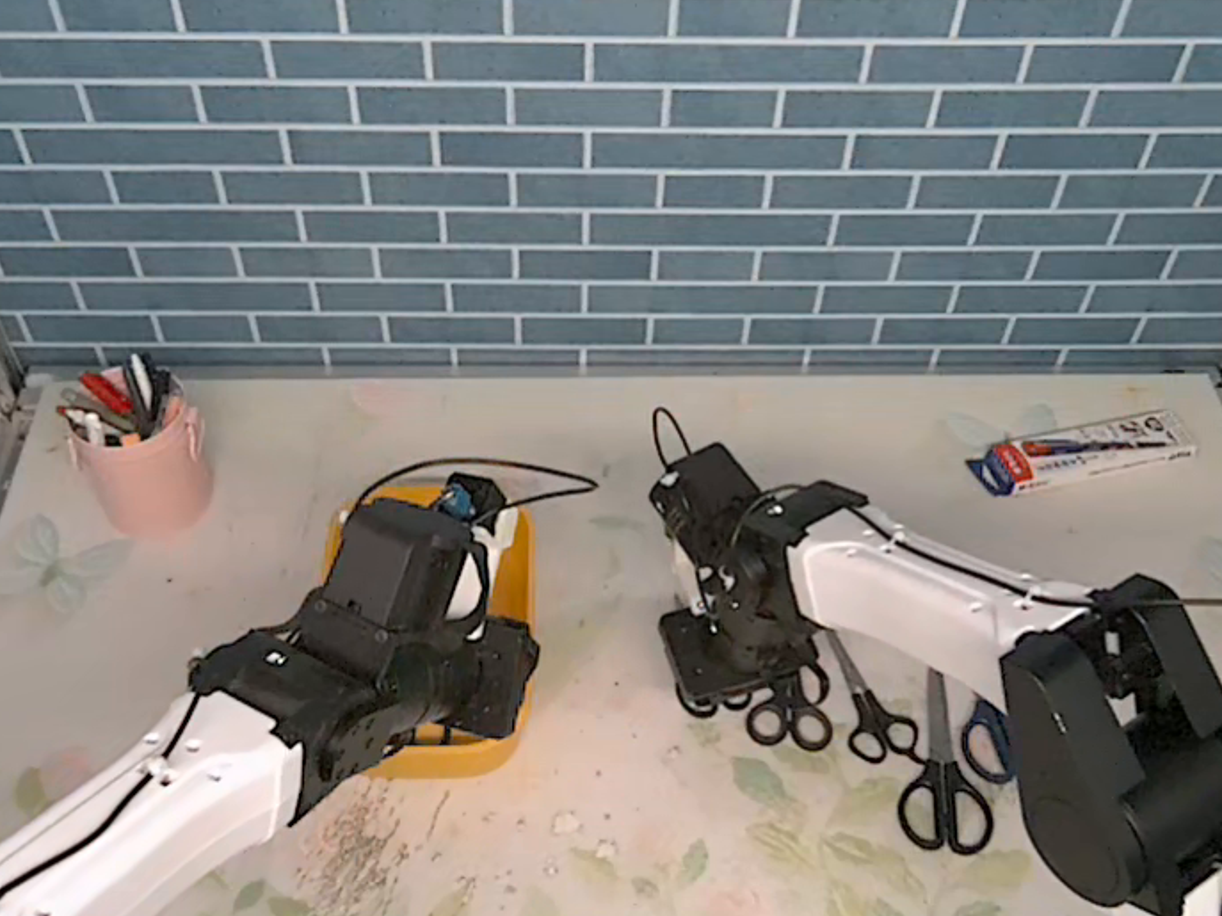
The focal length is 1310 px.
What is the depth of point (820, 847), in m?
0.937
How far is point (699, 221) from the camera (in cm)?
113.3
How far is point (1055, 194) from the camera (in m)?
1.119
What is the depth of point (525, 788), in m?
0.967
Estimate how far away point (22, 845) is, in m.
0.494
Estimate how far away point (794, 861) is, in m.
0.934
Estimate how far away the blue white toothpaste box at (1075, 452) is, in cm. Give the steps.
Actual size ≈ 19.5 cm
Edge pixels: (972, 473), (1178, 432)
Size in the image = √((1178 − 972)² + (473 − 432)²) = 210 px
Distance = focal length × actual size ÷ size in the image = 1310 × 19.5 ÷ 210 = 121.6 cm
